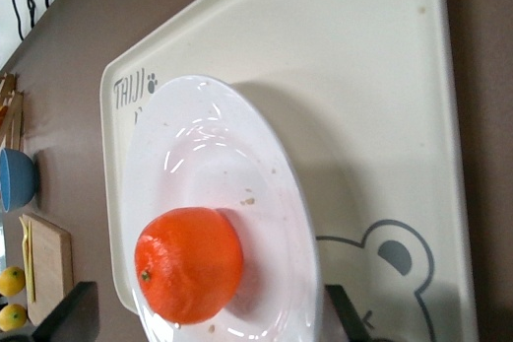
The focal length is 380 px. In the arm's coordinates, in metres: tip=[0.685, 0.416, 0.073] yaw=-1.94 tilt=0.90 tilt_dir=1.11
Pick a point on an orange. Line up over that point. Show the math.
Orange: at (189, 255)
Where the gripper would land: (298, 266)
Offset right in the picture ≈ -0.049 m
Offset up in the picture ≈ 0.000 m
Picture right, in the arm's axes = (cos(yaw), sin(yaw)) = (cos(-1.94), sin(-1.94)) = (-0.361, -0.933)
Picture up, in the arm's axes = (-sin(yaw), cos(yaw)) = (0.933, -0.361)
Move = offset right * picture right + offset up * picture up = -0.049 * (-0.361, -0.933) + 0.000 * (0.933, -0.361) = (0.018, 0.046) m
New position = tip + move = (0.685, 0.416) + (0.018, 0.046) = (0.703, 0.462) m
Distance to move = sqrt(0.018^2 + 0.046^2) = 0.049 m
Lined up before the move (within 0.02 m)? 0.049 >= 0.02, so no
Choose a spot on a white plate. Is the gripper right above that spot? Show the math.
White plate: at (202, 150)
Where the gripper would land: (298, 266)
Offset right in the picture ≈ -0.087 m
Offset up in the picture ≈ 0.058 m
Picture right, in the arm's axes = (cos(yaw), sin(yaw)) = (cos(-1.94), sin(-1.94)) = (-0.361, -0.933)
Picture up, in the arm's axes = (-sin(yaw), cos(yaw)) = (0.933, -0.361)
Move = offset right * picture right + offset up * picture up = -0.087 * (-0.361, -0.933) + 0.058 * (0.933, -0.361) = (0.086, 0.060) m
New position = tip + move = (0.685, 0.416) + (0.086, 0.060) = (0.771, 0.476) m
Distance to move = sqrt(0.086^2 + 0.060^2) = 0.105 m
Lined up (within 0.02 m)? 0.105 >= 0.02, so no
